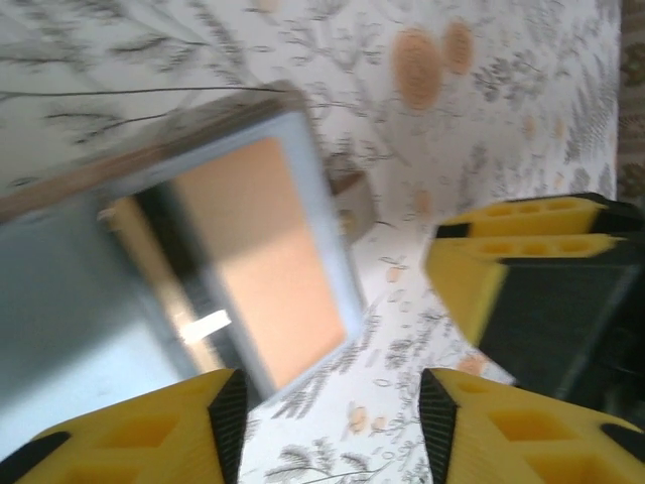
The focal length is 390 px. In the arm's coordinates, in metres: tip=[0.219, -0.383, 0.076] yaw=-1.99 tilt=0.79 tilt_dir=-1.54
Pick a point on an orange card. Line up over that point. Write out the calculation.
Orange card: at (267, 262)
Where the gripper would land: (232, 332)
Gap right in the picture ~ 0.013 m
Gap up in the picture ~ 0.022 m
Picture right, in the arm's axes = (cos(yaw), sin(yaw)) = (cos(-1.99), sin(-1.99)) = (-0.407, -0.913)
Picture up, in the arm's axes = (-sin(yaw), cos(yaw)) = (0.913, -0.407)
Move = gap right * picture right + gap up * picture up = 0.013 * (-0.407, -0.913) + 0.022 * (0.913, -0.407) = (0.015, -0.021) m
Goal = tip + move = (0.219, -0.383) + (0.015, -0.021) = (0.234, -0.404) m
Length of the move = sqrt(0.015**2 + (-0.021)**2) = 0.026 m
Already lined up (within 0.02 m)? 0.026 >= 0.02, so no
